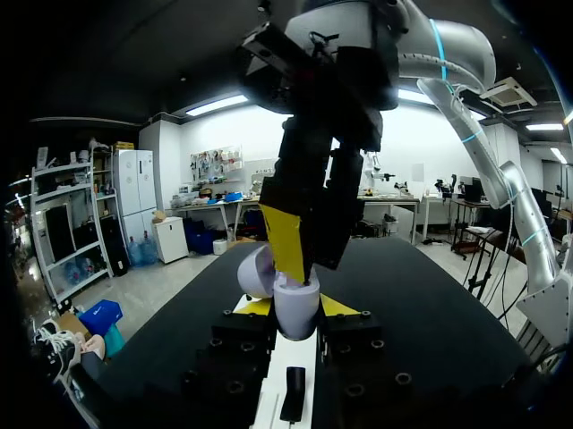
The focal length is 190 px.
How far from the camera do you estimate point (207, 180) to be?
3.241 m

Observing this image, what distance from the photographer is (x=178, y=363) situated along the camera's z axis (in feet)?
0.607

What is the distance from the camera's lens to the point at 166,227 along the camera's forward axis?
7.196 feet

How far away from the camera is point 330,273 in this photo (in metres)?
0.476

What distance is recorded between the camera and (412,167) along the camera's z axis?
2483mm

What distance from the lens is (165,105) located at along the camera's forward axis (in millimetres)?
2300

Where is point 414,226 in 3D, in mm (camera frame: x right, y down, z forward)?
(1514, 19, 2155)

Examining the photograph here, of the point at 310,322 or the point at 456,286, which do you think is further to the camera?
the point at 456,286

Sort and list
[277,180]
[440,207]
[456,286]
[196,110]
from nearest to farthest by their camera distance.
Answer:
[277,180] < [456,286] < [196,110] < [440,207]

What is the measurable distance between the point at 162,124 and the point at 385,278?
13.565ft

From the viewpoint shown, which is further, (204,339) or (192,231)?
(192,231)

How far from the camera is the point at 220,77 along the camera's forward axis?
2.127 meters

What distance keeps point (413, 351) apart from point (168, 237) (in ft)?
9.477

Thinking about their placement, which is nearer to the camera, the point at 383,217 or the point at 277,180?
the point at 277,180

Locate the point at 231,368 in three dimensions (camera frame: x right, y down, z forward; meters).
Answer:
(-0.026, 0.054, 0.052)

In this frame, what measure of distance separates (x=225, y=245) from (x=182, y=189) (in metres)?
1.677

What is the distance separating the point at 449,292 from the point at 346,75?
45.8 centimetres

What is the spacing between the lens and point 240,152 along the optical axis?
3.080m

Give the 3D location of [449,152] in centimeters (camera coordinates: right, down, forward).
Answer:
(283.7, -137.6, 252.9)

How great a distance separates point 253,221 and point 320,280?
2.407 meters

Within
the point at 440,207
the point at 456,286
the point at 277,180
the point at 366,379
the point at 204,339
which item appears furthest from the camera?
the point at 440,207

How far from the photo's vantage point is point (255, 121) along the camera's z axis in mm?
2965

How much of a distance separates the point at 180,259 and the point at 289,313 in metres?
3.002
